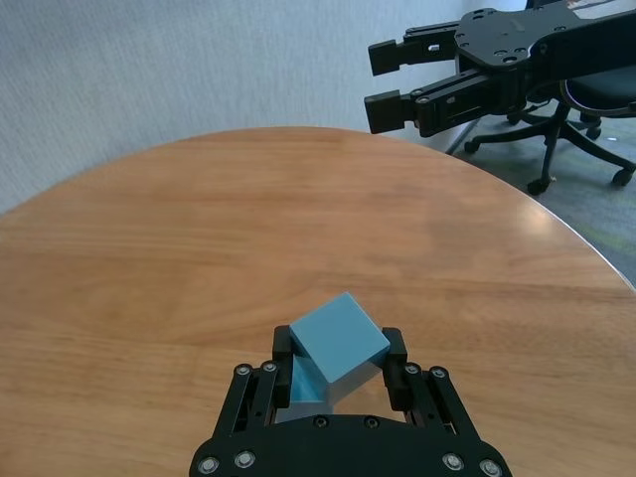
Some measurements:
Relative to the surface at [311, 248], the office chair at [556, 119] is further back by 122 cm.
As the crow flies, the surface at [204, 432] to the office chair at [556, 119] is 179 cm.
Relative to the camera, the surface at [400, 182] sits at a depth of 39 cm.
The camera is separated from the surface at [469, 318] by 28 cm.
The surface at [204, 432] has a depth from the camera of 23 cm.
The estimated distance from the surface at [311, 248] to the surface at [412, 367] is 19 cm.
